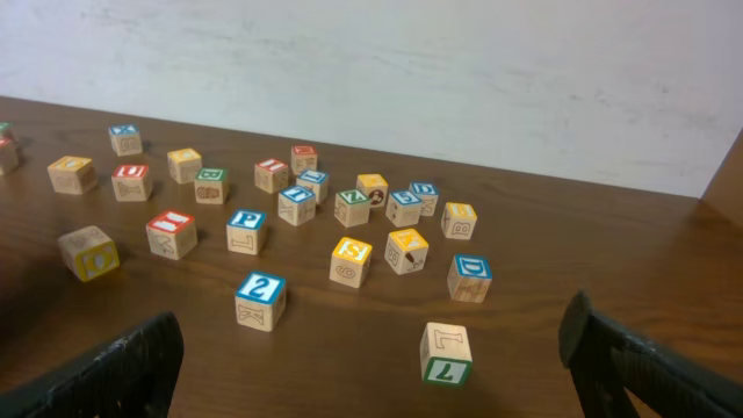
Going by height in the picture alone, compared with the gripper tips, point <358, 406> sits lower.
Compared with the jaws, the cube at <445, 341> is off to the right.
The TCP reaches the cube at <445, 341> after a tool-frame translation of 0.054 m to the right, 0.127 m down and 0.132 m forward.
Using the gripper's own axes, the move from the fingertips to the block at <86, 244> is 0.228 m to the left, 0.081 m down and 0.187 m forward.
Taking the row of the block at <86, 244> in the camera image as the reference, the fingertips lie below it.
